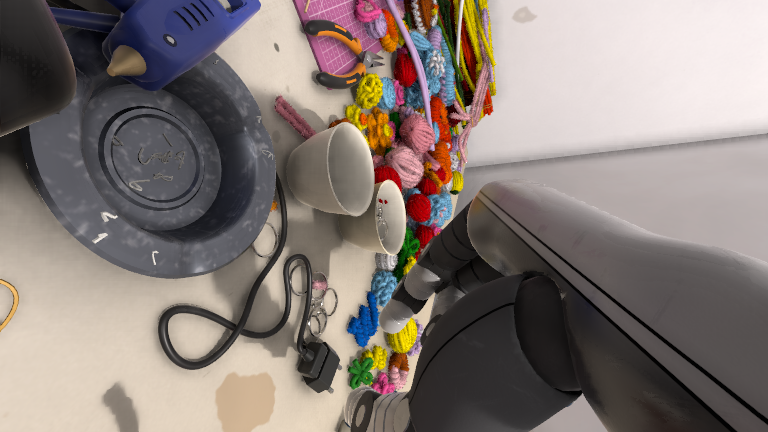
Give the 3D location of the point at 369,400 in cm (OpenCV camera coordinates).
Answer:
(-0.7, 9.0, 16.9)

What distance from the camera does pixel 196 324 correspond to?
0.19 m

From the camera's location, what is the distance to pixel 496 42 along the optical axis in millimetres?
785

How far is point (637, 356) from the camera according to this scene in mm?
69

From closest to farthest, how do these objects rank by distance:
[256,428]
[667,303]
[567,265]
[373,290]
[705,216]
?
1. [667,303]
2. [567,265]
3. [256,428]
4. [373,290]
5. [705,216]

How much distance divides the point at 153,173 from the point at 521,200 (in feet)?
0.56

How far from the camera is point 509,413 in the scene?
9.7cm

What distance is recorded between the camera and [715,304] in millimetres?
65

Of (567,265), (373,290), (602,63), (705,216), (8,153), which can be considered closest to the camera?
(567,265)

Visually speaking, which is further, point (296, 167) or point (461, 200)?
point (461, 200)

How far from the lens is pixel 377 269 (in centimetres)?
39.5

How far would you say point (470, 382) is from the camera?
10.0 cm

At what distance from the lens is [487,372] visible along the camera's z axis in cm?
9.7

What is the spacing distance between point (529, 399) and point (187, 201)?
7.12 inches

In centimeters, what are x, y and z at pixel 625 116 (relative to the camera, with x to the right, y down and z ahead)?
(56.0, -23.1, 80.4)

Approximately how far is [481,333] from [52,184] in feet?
0.48

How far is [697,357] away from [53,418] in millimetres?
204

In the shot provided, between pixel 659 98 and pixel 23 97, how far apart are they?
39.23 inches

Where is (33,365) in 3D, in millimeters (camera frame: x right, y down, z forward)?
(-130, 56, 129)

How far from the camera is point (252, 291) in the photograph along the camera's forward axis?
8.70 inches

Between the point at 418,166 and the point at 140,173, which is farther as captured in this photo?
the point at 418,166

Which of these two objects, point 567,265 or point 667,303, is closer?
point 667,303

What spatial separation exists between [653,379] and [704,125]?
3.256 ft
